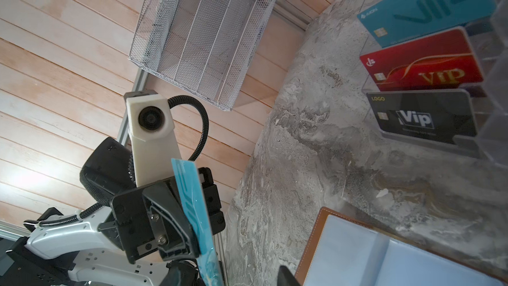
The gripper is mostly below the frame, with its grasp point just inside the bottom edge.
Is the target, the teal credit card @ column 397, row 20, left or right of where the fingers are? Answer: Right
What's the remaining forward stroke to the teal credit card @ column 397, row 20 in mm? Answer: Around 131 millimetres
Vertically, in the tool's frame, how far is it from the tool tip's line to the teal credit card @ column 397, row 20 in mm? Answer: Up 119 millimetres
